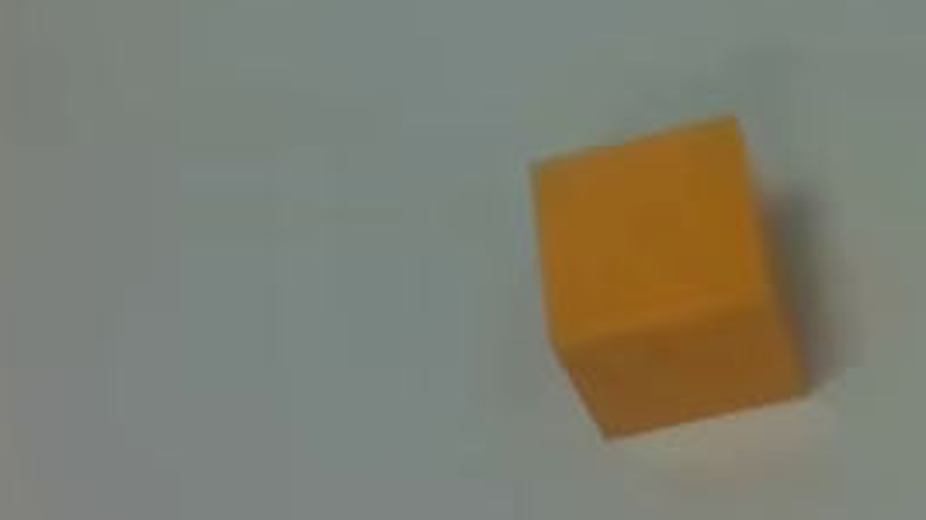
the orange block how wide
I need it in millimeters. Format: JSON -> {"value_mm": 37}
